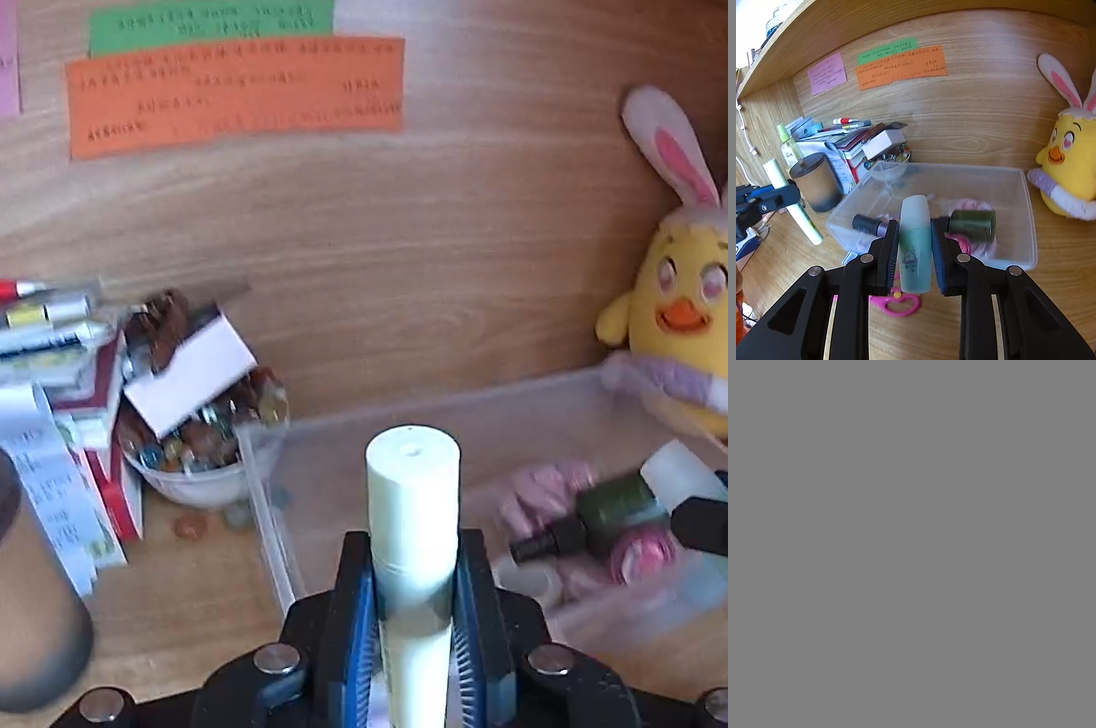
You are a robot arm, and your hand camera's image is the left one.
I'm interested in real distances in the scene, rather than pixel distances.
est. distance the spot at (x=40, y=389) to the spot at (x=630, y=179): 17 inches
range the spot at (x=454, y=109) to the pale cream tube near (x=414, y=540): 13 inches
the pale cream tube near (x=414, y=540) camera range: 4 inches
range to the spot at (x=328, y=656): 3 inches
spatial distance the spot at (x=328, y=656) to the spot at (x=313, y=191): 13 inches
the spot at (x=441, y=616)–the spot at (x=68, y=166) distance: 13 inches
